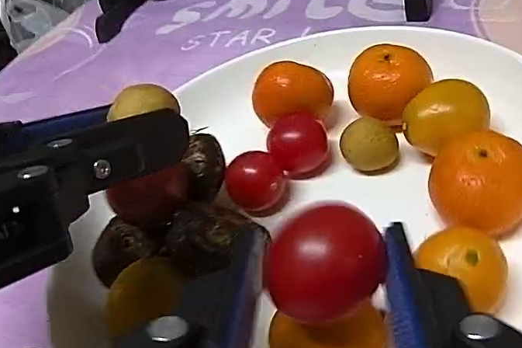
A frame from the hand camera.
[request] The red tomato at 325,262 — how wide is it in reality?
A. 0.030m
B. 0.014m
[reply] A.
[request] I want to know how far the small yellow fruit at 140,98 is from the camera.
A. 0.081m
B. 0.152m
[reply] B.
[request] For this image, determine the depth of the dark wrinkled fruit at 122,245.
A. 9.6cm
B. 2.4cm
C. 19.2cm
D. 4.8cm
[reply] C.
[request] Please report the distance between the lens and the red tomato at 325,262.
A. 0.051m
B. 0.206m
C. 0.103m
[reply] C.
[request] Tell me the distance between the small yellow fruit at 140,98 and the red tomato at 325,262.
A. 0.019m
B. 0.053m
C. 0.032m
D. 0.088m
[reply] D.
